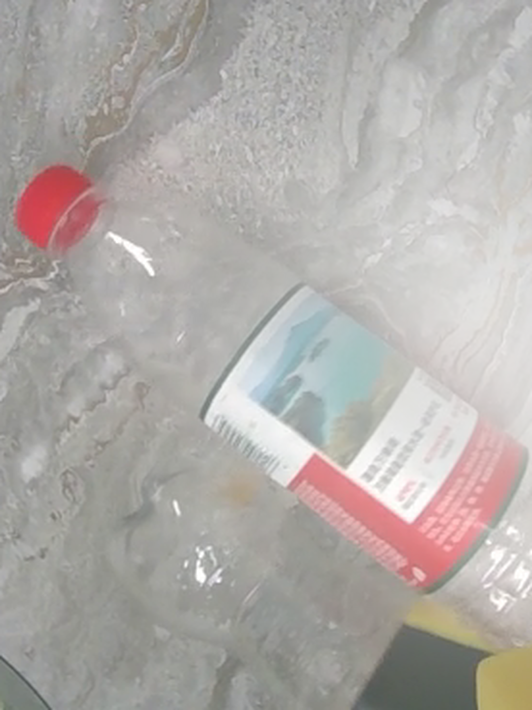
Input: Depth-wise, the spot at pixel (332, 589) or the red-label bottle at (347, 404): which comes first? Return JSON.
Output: {"result": "red-label bottle at (347, 404)"}
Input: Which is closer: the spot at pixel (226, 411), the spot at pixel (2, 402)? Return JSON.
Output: {"result": "spot at pixel (226, 411)"}
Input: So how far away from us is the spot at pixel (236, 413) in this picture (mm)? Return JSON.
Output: {"result_mm": 244}
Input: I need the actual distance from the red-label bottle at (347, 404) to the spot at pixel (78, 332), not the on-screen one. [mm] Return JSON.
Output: {"result_mm": 161}
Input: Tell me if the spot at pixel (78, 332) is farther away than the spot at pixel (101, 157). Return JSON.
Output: {"result": true}
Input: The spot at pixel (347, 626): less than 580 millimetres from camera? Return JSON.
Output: {"result": true}
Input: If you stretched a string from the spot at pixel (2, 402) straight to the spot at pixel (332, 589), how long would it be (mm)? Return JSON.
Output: {"result_mm": 191}
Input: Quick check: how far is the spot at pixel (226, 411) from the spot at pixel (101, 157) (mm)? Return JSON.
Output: {"result_mm": 124}
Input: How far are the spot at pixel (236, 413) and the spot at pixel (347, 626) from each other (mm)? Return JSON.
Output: {"result_mm": 156}
